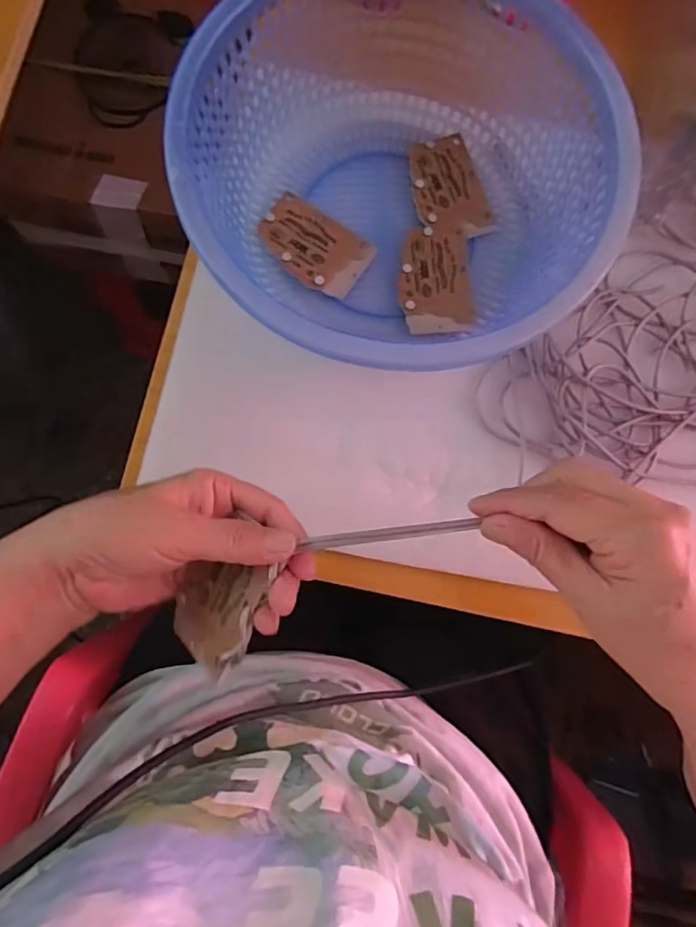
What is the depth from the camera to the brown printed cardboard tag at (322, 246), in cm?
43.3
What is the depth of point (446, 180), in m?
0.440
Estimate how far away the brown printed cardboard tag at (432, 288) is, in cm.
43.0
